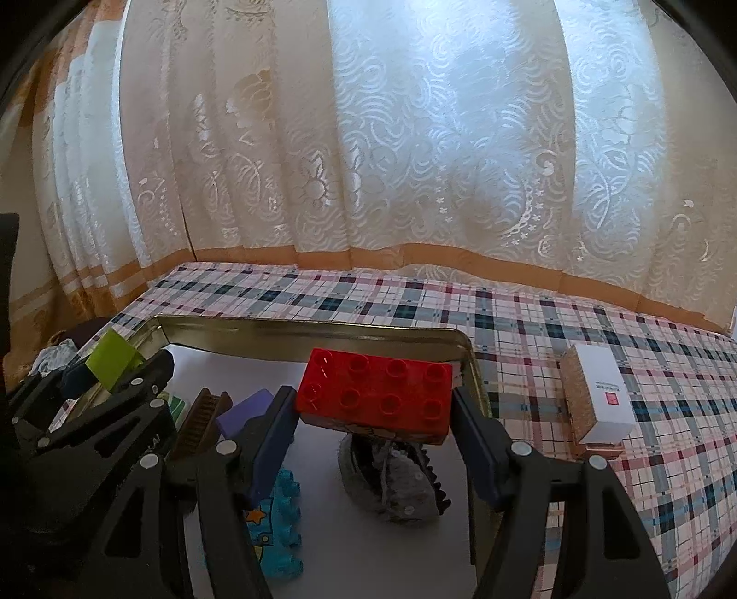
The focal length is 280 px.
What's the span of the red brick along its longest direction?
0.060 m

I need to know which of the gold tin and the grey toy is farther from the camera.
the gold tin

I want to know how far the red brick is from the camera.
0.107 m

